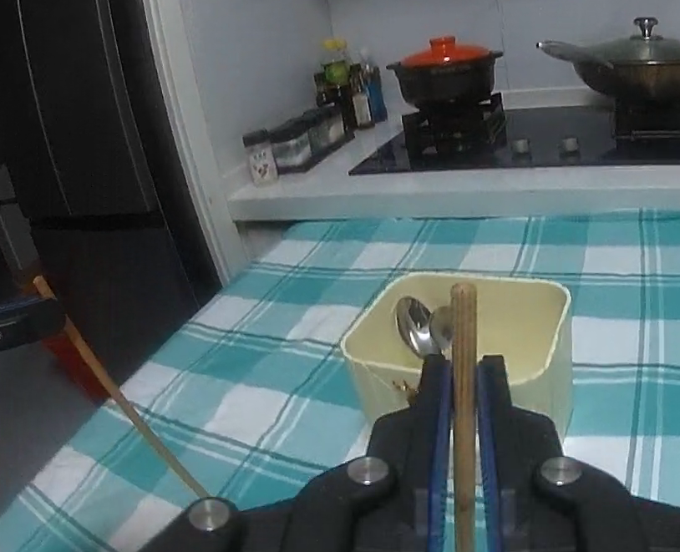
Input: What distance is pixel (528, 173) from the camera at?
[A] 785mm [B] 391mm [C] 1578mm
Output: A
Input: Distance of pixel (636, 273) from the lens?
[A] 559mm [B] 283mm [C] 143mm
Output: A
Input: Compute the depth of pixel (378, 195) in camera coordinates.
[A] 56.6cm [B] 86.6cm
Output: B
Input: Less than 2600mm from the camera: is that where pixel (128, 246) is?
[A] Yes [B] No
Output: A
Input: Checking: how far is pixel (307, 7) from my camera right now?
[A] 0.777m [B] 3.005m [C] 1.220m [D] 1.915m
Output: C
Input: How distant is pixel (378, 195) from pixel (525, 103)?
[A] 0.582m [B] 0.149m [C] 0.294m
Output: A
